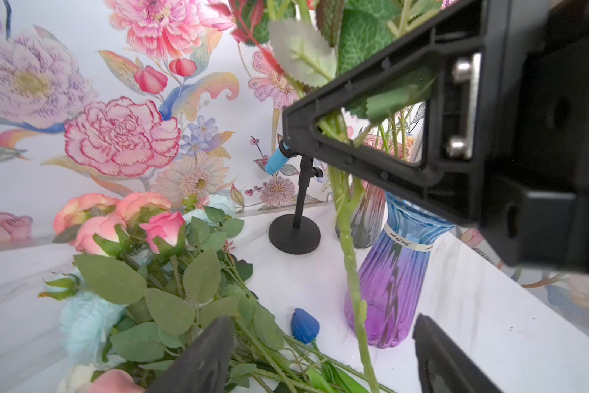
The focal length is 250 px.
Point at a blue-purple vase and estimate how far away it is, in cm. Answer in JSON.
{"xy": [391, 290], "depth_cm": 32.7}
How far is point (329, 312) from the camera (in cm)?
39.6
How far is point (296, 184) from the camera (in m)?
0.642
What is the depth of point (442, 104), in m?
0.075
